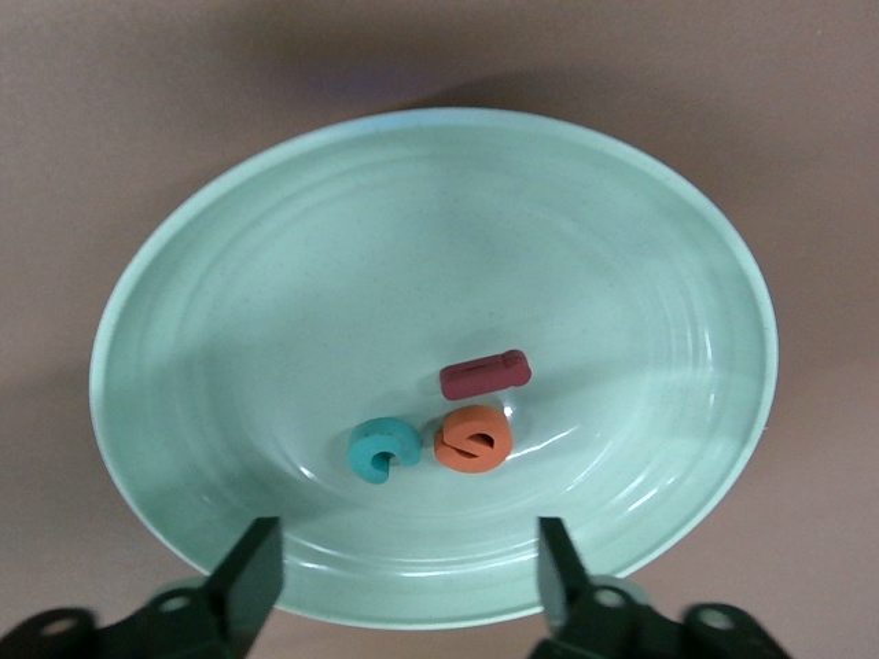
range to the round pale mint-green plate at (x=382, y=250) from gripper tips - 8.8 cm.
